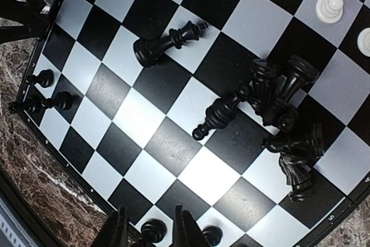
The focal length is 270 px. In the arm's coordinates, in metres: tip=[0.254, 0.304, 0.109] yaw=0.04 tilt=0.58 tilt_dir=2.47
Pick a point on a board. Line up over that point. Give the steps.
Board: pixel (141, 113)
Spot straight below the gripper: (205, 158)
Error right in the picture ≈ -0.046 m
Error up in the picture ≈ 0.027 m
Picture right, in the arm's axes = (cos(yaw), sin(yaw)) = (cos(0.04), sin(0.04)) = (0.999, 0.040)
Picture up, in the arm's axes = (-sin(yaw), cos(yaw)) = (-0.040, 0.999)
Move = error right * picture right + error up * picture up = -0.046 * (0.999, 0.040) + 0.027 * (-0.040, 0.999) = (-0.047, 0.025) m
New position = tip + move = (0.254, 0.304) + (-0.047, 0.025) = (0.207, 0.329) m
Length of the move = sqrt((-0.047)^2 + 0.025^2) = 0.053 m
Lined up before moving (within 0.02 m)? 0.053 >= 0.02, so no
